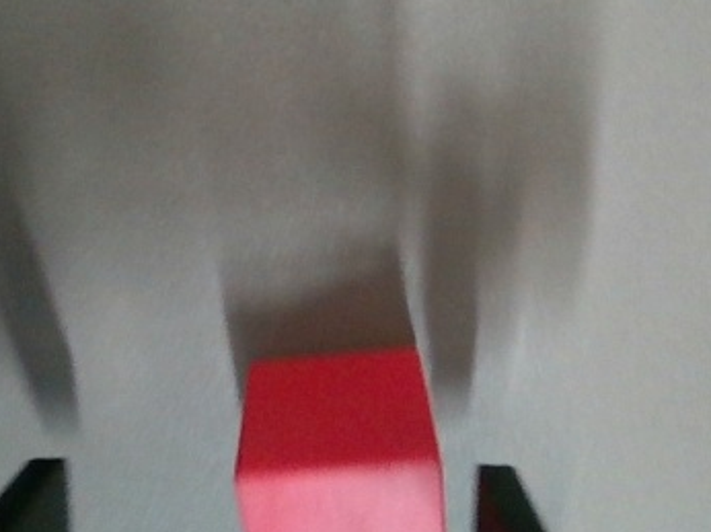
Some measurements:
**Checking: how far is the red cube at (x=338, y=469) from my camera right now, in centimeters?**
I'd estimate 12.6 centimeters.

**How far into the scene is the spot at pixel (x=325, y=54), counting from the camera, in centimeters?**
Somewhere near 13.6 centimeters.

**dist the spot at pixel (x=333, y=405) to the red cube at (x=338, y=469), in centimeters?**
I'd say 1.7 centimeters.

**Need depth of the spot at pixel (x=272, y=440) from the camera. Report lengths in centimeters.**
That's 13.4 centimeters.

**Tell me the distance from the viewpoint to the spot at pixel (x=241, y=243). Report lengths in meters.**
0.149 meters from the camera.

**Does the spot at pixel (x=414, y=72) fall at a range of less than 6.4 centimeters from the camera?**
No

